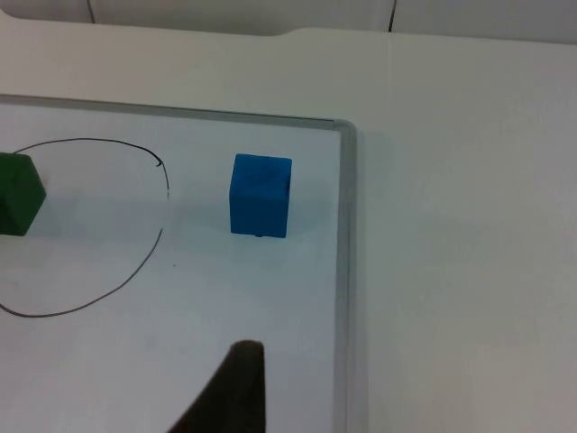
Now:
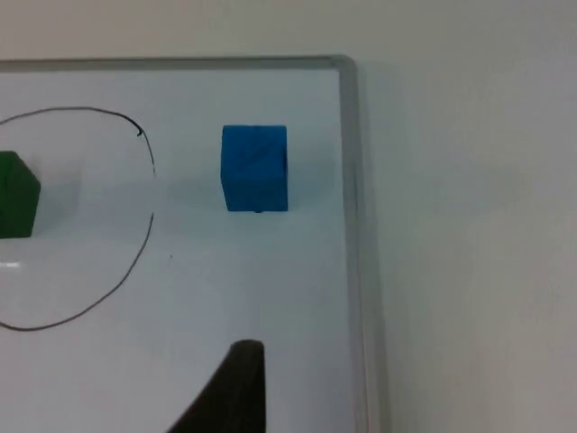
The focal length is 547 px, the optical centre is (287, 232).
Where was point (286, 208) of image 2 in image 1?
[284, 235]
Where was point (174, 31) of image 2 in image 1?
[199, 91]
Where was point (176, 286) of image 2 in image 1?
[176, 290]
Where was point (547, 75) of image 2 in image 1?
[522, 153]
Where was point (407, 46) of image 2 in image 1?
[400, 121]
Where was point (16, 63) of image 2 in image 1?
[56, 101]
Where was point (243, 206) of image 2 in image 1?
[246, 227]
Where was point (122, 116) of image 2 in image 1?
[145, 150]
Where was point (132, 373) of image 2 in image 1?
[125, 362]
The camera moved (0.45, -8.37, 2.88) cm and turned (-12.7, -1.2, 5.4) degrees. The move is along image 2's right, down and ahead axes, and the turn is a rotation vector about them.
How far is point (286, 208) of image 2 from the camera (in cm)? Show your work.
Same point in image 1: (284, 235)
Lens distortion: small
Without the rotation = (284, 235) rotated by (12.7, 1.2, -5.4) degrees = (290, 112)
Parallax in y = 112 − 208 = -96 px
Pixels from centre = 112 − 232 = -120 px
Depth = (focal length × move down − pixels from centre × move ahead) ÷ parallax = (547 × (-8.37) − (-120) × 2.88) ÷ (-96) = (-4578.39 − (-345.6)) ÷ (-96) = -4232.79 ÷ (-96) = 44.1 cm
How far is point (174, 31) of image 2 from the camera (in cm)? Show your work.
Same point in image 1: (199, 91)
Lens distortion: small
Without the rotation = (199, 91) rotated by (12.7, 1.2, -5.4) degrees = (184, -38)
Parallax in y = -38 − 31 = -69 px
Pixels from centre = -38 − 232 = -270 px
Depth = (focal length × move down − pixels from centre × move ahead) ÷ parallax = (547 × (-8.37) − (-270) × 2.88) ÷ (-69) = (-4578.39 − (-777.6)) ÷ (-69) = -3800.79 ÷ (-69) = 55.1 cm
